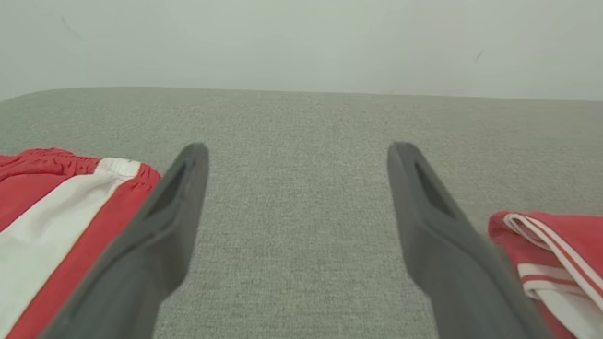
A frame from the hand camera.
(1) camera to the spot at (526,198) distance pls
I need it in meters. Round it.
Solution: Somewhere near 0.31 meters.
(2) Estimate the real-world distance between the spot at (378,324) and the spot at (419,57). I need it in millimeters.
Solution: About 487 millimeters.
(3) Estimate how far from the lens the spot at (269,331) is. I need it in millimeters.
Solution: I'd say 224 millimeters.
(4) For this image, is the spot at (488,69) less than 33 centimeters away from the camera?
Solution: No.
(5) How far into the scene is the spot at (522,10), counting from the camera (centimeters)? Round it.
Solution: 60 centimeters from the camera.
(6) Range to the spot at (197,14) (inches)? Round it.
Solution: That's 24 inches.
